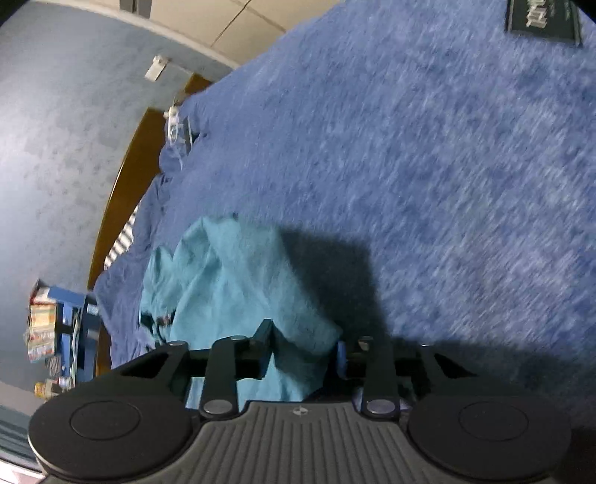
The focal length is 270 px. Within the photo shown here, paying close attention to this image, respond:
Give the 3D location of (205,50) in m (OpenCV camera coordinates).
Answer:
(-0.701, -1.525, 1.508)

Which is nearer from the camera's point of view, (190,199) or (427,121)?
(427,121)

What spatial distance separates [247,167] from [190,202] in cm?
32.0

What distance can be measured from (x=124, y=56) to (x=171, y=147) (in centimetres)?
99.5

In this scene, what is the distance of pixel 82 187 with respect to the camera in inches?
57.77

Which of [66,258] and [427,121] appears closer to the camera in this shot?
[427,121]

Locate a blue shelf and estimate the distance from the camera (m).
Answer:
[70, 328], 1.399 m

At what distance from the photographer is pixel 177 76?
4.981ft

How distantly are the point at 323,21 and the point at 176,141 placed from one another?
1.170m

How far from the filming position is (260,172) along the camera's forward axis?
34.7 cm

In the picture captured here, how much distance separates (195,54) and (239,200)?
1.918 m

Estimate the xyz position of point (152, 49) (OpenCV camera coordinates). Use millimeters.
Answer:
(-1053, -1474, 1316)

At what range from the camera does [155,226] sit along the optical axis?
1.424m

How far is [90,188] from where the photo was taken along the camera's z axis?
1.510 meters

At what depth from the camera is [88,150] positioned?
4.567 ft

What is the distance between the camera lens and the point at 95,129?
1362 millimetres

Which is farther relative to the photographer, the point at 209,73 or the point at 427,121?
the point at 209,73

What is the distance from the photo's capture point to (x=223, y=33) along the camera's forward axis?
1.233 meters

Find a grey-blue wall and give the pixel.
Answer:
(63, 123)
